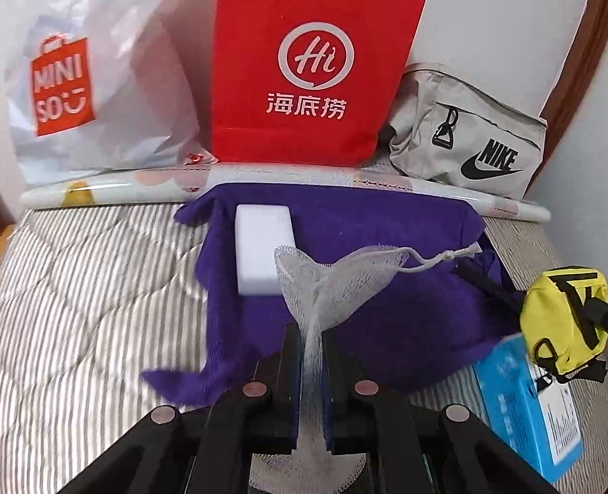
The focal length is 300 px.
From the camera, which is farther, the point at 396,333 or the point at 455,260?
the point at 455,260

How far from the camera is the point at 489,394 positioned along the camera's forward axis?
0.705ft

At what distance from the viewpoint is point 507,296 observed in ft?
0.915

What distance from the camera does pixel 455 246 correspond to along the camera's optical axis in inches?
13.67

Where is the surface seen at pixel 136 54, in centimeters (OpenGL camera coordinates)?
(-15.4, 17.8, -19.5)

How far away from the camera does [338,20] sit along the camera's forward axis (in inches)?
9.69

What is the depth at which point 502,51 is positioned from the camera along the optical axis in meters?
0.376

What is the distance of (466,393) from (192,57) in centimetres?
47.4

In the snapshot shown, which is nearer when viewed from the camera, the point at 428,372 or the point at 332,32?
the point at 428,372

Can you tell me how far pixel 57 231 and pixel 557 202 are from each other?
95.3cm

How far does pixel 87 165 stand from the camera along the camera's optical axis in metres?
0.254

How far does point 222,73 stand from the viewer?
0.280 m

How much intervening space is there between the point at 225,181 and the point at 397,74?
0.246 metres

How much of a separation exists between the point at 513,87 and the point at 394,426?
0.689m

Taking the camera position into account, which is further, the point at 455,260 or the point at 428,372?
the point at 455,260

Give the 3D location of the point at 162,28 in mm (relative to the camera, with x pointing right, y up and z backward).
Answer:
(-140, 219, -207)

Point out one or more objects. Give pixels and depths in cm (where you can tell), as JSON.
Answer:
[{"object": "white MINISO plastic bag", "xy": [87, 82], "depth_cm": 18.8}, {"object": "purple cloth", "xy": [384, 230], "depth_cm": 33.6}, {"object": "white block", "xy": [263, 254], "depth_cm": 24.2}, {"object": "rolled patterned sheet", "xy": [336, 180], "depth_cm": 33.0}, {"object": "white mesh net", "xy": [322, 283]}, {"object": "red paper bag", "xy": [312, 58], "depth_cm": 27.9}]

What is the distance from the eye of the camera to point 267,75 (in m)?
0.291
